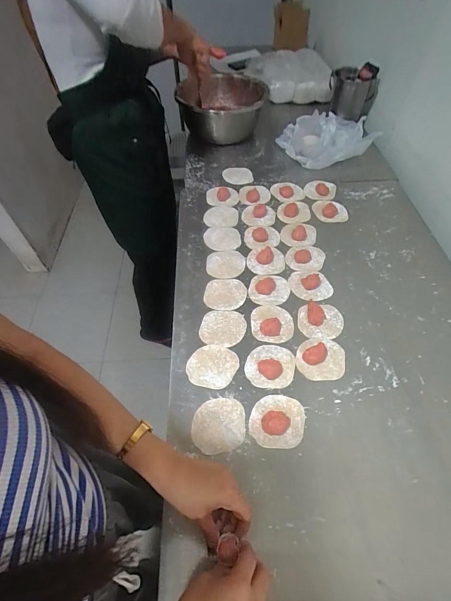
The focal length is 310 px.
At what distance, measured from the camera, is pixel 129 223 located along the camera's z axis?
1.107m

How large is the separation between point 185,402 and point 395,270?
0.527 metres

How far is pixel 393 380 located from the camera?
0.531m

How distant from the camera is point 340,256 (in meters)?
0.715

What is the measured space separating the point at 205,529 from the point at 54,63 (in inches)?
43.63

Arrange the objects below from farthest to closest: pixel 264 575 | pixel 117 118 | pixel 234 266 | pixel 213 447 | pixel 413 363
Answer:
pixel 117 118, pixel 234 266, pixel 413 363, pixel 213 447, pixel 264 575

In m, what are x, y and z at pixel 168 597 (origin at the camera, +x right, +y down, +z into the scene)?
(-0.068, 0.357, 0.373)

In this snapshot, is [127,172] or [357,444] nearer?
[357,444]

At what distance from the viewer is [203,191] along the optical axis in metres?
0.880

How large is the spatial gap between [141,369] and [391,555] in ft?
3.889

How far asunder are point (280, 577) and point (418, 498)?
0.217 m

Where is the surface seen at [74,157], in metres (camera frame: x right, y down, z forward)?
(-0.478, -0.452, 0.986)

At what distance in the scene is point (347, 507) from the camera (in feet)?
1.416

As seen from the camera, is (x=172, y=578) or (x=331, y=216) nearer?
(x=172, y=578)

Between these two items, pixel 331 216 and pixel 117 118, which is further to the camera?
pixel 117 118

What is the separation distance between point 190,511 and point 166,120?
1280 mm

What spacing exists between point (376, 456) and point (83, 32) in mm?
1089

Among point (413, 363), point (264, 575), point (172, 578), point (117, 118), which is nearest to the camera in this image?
point (264, 575)

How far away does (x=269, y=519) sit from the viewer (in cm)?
42.0

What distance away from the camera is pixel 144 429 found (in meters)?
0.389

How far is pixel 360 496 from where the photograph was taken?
1.439 ft

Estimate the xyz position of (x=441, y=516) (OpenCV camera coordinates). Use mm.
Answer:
(293, 293, 422)

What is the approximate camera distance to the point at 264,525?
415 millimetres
